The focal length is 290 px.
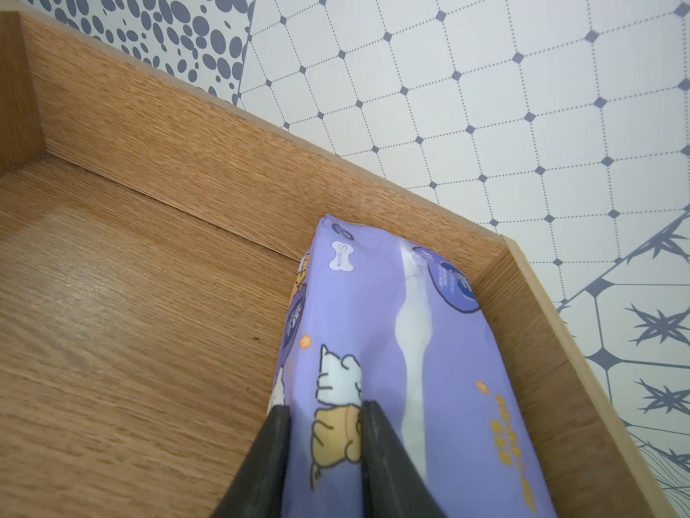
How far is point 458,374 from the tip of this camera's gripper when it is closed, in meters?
0.056

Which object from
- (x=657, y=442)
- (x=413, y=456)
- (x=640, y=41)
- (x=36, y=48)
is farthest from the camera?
(x=657, y=442)

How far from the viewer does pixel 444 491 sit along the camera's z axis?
8.9 cm

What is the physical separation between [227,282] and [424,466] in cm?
13.5

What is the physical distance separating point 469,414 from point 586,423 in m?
0.048

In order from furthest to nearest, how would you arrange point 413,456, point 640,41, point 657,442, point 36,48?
point 657,442 → point 640,41 → point 36,48 → point 413,456

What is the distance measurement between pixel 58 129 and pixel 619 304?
1.555 ft

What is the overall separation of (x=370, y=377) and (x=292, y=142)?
12.4cm

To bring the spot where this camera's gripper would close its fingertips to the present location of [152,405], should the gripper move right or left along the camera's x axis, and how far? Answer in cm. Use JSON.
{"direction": "left", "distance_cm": 7.4}

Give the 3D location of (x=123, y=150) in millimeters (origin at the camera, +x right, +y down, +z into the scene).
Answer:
(-140, -64, 171)

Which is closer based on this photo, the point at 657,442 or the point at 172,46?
the point at 172,46

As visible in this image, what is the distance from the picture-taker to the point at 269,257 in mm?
203

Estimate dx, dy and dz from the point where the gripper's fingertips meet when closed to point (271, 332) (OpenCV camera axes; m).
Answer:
(-0.035, -0.010, 0.069)

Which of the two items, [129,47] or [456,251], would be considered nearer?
[456,251]

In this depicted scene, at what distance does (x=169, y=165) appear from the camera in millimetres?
175

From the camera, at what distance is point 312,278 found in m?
0.120

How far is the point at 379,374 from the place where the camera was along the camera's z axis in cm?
10.2

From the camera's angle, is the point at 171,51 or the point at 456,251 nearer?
the point at 456,251

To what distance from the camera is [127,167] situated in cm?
17.7

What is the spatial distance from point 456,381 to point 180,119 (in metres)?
0.186

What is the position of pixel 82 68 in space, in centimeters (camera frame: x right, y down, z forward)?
(-14.3, -9.7, 14.5)

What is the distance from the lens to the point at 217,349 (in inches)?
5.70

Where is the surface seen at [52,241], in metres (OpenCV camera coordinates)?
(-0.156, -0.008, 0.142)

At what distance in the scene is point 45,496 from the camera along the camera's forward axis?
8.8 cm

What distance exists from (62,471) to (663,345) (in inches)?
17.78

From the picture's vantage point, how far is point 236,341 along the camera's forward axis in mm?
152

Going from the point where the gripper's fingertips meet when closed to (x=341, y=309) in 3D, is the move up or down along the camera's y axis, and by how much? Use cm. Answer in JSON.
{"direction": "up", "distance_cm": 3.1}
